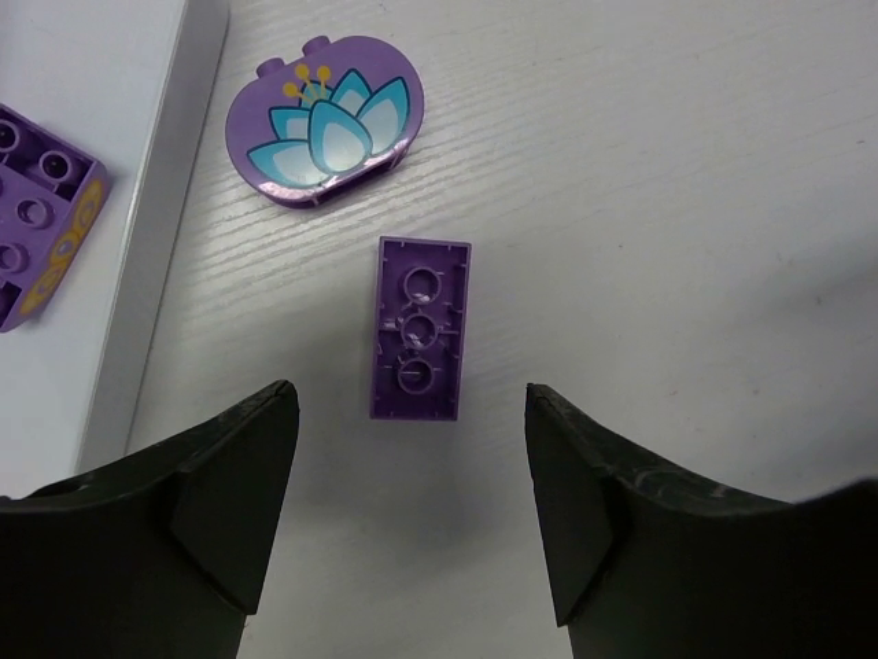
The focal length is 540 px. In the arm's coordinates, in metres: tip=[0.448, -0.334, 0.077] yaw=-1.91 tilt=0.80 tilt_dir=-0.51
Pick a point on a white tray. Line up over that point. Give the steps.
White tray: pixel (114, 76)
Where the gripper would land: (394, 370)
Offset right in the image ~ -0.093 m
Offset up in the image ~ 0.101 m
Image right, in the arm's axes = (cos(yaw), sin(yaw)) = (cos(-1.91), sin(-1.91)) = (-0.333, -0.943)
Image up, in the arm's axes = (-sin(yaw), cos(yaw)) = (0.943, -0.333)
Move = offset right * image right + offset up * image up = -0.093 * (-0.333, -0.943) + 0.101 * (0.943, -0.333) = (0.126, 0.054) m
New position = tip + move = (0.448, -0.334) + (0.126, 0.054) = (0.574, -0.280) m
Distance to move = sqrt(0.126**2 + 0.054**2) = 0.137 m
Lined up before the move (within 0.02 m)? 0.137 >= 0.02, so no
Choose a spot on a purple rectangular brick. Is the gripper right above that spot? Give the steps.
Purple rectangular brick: pixel (421, 273)
Where the gripper would land: (394, 370)
Offset right in the image ~ 0.010 m
Offset up in the image ~ 0.034 m
Image right, in the arm's axes = (cos(yaw), sin(yaw)) = (cos(-1.91), sin(-1.91)) = (-0.333, -0.943)
Image up, in the arm's axes = (-sin(yaw), cos(yaw)) = (0.943, -0.333)
Move = offset right * image right + offset up * image up = 0.010 * (-0.333, -0.943) + 0.034 * (0.943, -0.333) = (0.029, -0.021) m
New position = tip + move = (0.448, -0.334) + (0.029, -0.021) = (0.477, -0.355) m
Distance to move = sqrt(0.029**2 + (-0.021)**2) = 0.036 m
Lined up (within 0.02 m)? 0.036 >= 0.02, so no
